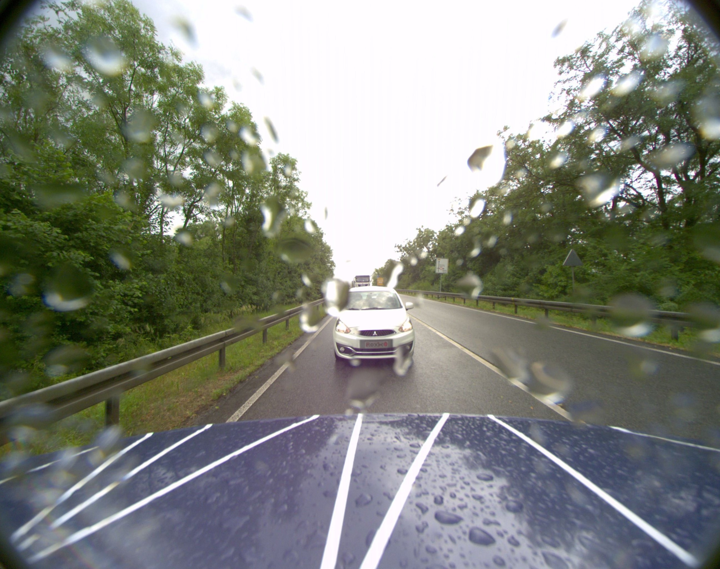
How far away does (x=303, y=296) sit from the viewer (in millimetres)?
21541

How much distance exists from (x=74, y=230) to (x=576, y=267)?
16418 millimetres

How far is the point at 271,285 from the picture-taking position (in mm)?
16150

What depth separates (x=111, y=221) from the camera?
6012mm

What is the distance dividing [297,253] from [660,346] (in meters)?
25.0

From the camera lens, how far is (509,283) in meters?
16.6

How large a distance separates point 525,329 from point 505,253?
13.8 meters

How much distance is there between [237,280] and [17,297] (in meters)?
8.11

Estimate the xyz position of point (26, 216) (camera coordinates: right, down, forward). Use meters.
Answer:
(-6.50, -1.37, 4.92)

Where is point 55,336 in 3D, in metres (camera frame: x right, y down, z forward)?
(-5.81, 0.92, 4.80)

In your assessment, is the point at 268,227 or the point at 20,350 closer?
the point at 20,350

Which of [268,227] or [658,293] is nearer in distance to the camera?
[658,293]

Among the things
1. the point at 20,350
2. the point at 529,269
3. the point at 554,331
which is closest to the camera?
the point at 20,350

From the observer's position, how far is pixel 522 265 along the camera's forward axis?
16460mm

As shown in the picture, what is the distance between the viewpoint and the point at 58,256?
5.02 m

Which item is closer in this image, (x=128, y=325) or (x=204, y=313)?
(x=128, y=325)

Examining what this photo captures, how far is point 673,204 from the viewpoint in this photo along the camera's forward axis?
1171cm

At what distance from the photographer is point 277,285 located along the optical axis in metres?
16.0

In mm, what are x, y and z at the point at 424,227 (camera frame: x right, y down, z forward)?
(12016, -11256, 48110)

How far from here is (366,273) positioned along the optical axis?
40386 millimetres

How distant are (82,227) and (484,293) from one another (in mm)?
21725

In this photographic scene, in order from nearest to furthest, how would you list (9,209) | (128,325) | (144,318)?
(9,209) < (128,325) < (144,318)

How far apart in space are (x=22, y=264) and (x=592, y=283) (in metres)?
16.1
